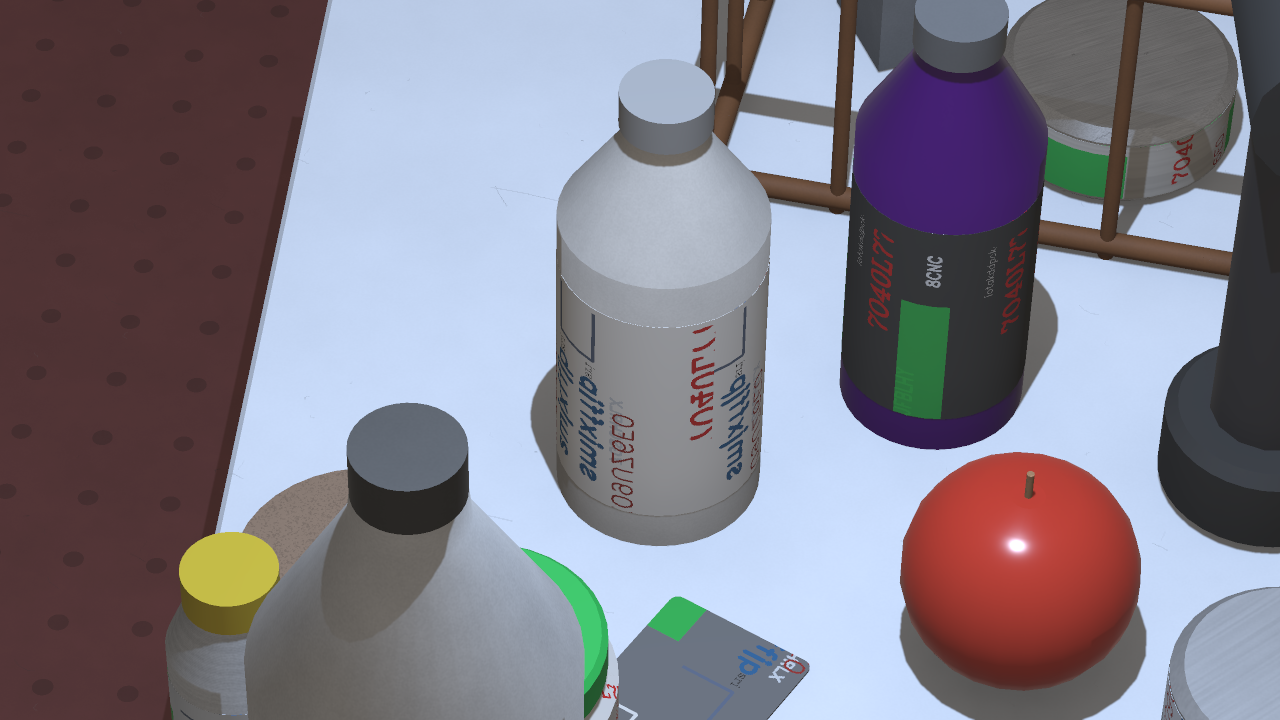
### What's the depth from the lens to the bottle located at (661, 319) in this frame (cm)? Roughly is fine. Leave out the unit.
145

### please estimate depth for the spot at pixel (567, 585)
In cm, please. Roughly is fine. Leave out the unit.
136

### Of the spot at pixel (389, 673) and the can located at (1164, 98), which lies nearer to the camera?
spot at pixel (389, 673)

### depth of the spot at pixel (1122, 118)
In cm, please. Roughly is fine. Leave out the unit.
158

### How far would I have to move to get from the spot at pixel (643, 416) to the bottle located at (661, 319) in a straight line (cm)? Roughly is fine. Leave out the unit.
5

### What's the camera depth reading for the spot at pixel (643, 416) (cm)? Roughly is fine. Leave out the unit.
149

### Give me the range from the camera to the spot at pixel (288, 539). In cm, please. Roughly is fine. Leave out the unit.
152

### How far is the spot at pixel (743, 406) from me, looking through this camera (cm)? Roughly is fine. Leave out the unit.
150

